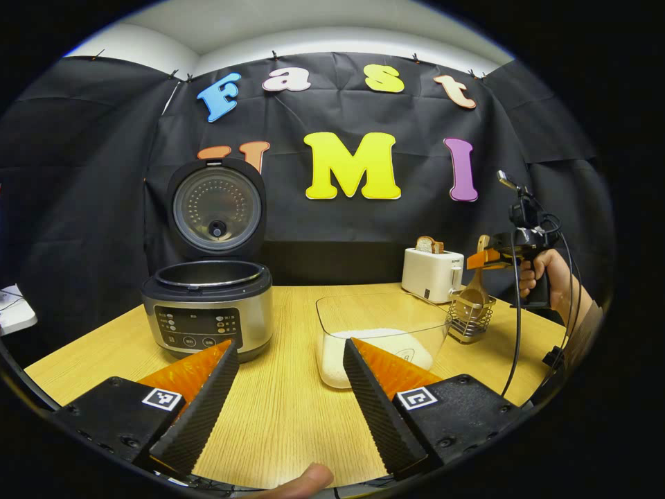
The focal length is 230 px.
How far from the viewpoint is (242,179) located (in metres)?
0.384

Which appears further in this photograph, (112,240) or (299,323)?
(112,240)

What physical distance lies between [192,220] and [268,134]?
0.534m

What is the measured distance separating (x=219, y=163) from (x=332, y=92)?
2.160 ft

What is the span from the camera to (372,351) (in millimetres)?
121

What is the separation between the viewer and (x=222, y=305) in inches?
8.94

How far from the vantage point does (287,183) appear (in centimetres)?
70.6

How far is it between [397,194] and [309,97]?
0.558m

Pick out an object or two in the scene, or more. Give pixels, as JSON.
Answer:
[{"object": "clear tub", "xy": [339, 315]}]

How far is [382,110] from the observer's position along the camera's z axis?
0.667 m

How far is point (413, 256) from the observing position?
66.0cm

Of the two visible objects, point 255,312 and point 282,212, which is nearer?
point 255,312

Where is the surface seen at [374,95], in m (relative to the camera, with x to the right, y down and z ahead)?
(0.203, -0.693, 0.662)

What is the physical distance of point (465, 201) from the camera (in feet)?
2.265

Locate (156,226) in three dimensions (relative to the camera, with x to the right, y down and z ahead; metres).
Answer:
(-0.711, -0.113, 0.684)

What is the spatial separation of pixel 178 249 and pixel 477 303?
607 mm

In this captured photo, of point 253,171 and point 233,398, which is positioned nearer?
point 233,398

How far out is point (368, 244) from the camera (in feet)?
2.404
